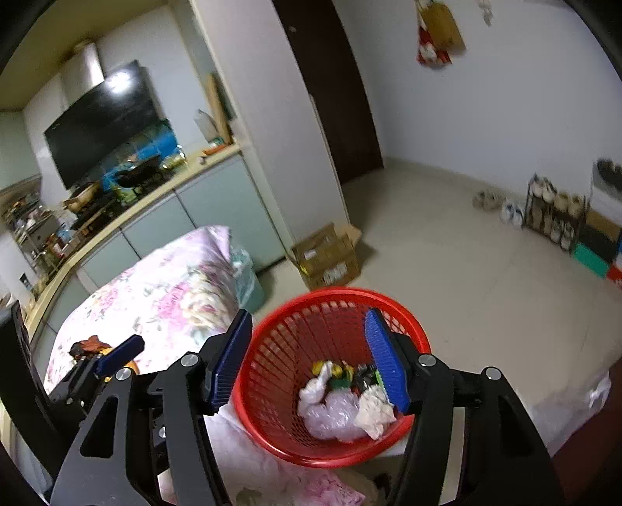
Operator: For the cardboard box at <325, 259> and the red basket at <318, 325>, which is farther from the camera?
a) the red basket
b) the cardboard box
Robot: b)
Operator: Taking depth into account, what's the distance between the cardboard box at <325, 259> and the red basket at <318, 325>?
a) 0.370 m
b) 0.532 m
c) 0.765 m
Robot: c)
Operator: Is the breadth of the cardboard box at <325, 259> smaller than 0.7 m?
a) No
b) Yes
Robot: b)
